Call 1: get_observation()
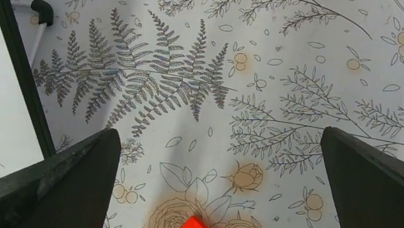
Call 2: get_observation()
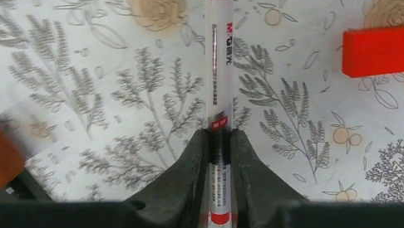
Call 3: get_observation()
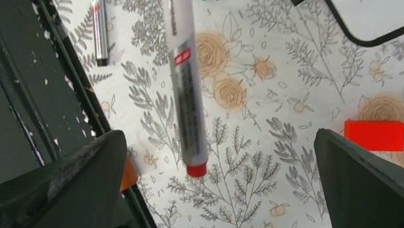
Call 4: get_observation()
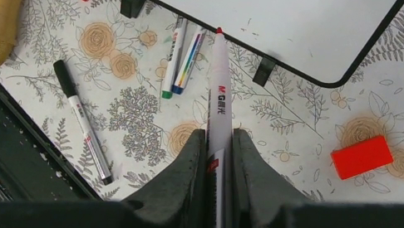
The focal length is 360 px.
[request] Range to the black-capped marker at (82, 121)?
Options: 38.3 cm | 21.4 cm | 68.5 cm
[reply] 38.3 cm
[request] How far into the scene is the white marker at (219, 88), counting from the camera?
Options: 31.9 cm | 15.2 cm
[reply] 15.2 cm
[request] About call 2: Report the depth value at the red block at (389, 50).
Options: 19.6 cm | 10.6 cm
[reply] 19.6 cm
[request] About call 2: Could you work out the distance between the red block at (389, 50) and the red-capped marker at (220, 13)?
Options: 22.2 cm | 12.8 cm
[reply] 12.8 cm
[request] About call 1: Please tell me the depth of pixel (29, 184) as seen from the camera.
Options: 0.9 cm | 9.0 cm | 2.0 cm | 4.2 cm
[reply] 9.0 cm
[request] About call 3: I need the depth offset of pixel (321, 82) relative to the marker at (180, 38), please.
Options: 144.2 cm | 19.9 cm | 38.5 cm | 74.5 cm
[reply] 19.9 cm
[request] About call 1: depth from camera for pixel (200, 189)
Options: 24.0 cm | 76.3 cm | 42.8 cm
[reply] 24.0 cm
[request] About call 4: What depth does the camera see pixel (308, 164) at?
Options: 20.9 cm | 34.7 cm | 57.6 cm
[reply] 34.7 cm
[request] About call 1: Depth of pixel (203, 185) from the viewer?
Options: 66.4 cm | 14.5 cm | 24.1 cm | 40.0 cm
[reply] 24.1 cm
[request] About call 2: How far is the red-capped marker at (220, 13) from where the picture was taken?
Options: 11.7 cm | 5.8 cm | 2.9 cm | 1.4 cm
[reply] 11.7 cm
